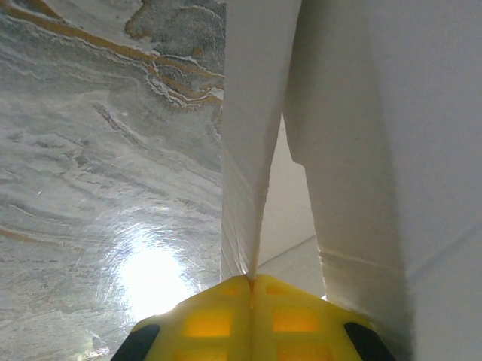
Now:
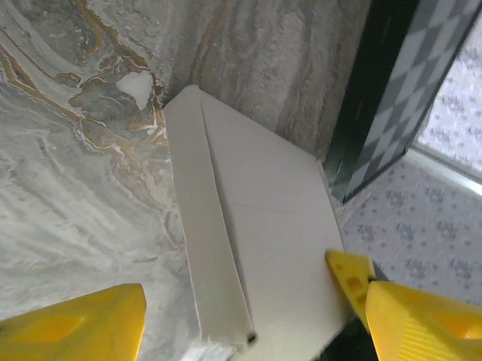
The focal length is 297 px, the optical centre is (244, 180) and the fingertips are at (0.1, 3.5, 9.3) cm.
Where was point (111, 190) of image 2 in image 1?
[217, 152]
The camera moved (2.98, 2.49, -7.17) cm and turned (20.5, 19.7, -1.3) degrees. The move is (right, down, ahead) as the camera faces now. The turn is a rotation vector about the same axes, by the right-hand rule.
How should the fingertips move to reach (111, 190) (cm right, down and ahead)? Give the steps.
Same point in image 1: (217, 152)
Lens distortion: small
With the camera's turn undone = (217, 152) rotated by (-20.5, -19.7, 1.3) degrees = (102, 262)
Shift in y = 262 − 190 = 72 px
Pixels from centre = 262 − 180 = 82 px
Depth = (focal length × move down − pixels from centre × move ahead) / shift = (297 × 2.49 − 82 × (-7.17)) / 72 = (739.53 − (-587.94)) / 72 = 1327.47 / 72 = 18.4 cm
Right of the camera = (x − centre x) × depth / focal length = (111 − 244) × 18.4 / 297 = -8.2 cm
Down from the camera = (y − centre y) × depth / focal length = (190 − 180) × 18.4 / 297 = 0.6 cm
From the fingertips = (right, down, depth) − fingertips = (-8.2, 0.6, 18.4) − (0.1, 3.5, 9.3) = (-8.3, -2.9, 9.1) cm
Would closing now pinch that exact spot? no
